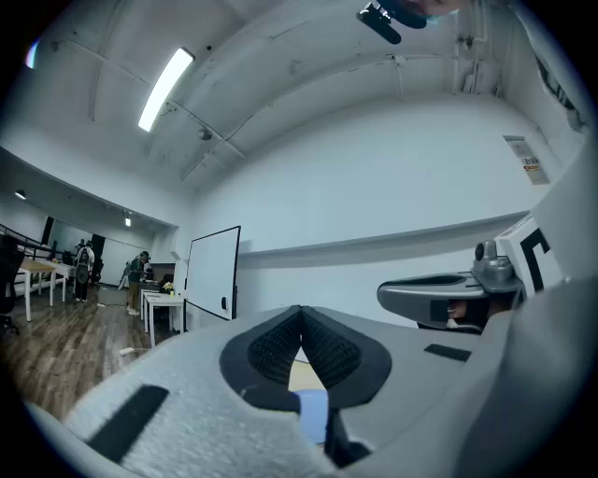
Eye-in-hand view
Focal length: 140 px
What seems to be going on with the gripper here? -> Possibly holding something; the task is unclear
Distance from the spot at <358, 251> to the whiteboard at <214, 274>? -> 1.43 m.
Tell me how far into the scene the whiteboard at <214, 274> sits, measured from the camera. -> 1.35 m.
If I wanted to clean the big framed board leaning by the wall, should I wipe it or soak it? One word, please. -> Wipe
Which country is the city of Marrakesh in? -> Morocco
From where this photo was taken, how far away is the spot at <380, 244>? -> 0.98 m.
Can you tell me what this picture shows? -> A wide fisheye view past a grey gripper with black fingers shows a white-walled room with a wood-look floor, a framed whiteboard, tables and a couple of people in the background.
